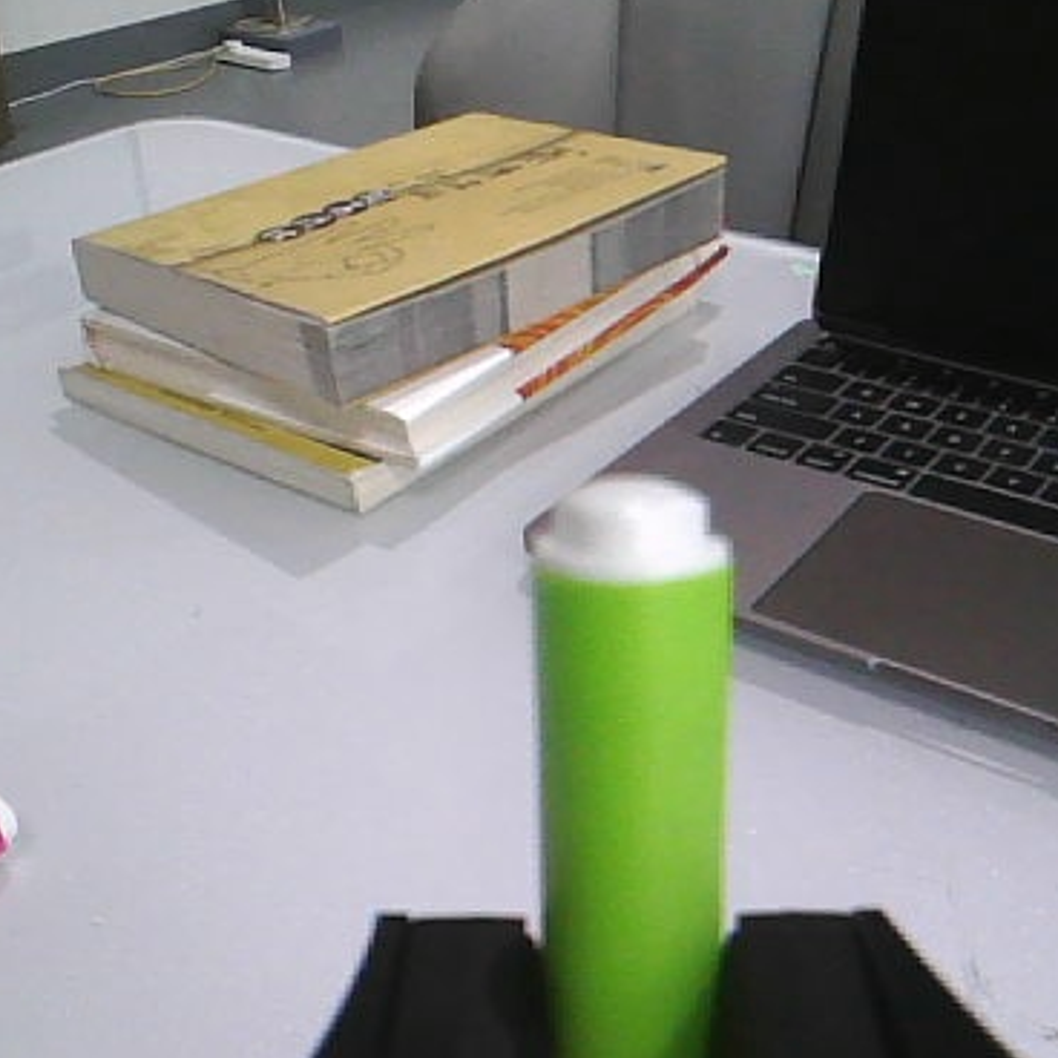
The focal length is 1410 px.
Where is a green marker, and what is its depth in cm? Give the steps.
Pixel: (633, 579)
Edge pixels: (544, 918), (723, 918)
Size in pixels = 723 - 544 = 179 px
True size: about 1.3 cm
Depth = focal length * true size / size in pixels = 1410 * 1.3 / 179 = 10.2 cm
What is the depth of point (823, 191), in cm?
98.1
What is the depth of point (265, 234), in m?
0.518
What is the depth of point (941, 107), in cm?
53.8
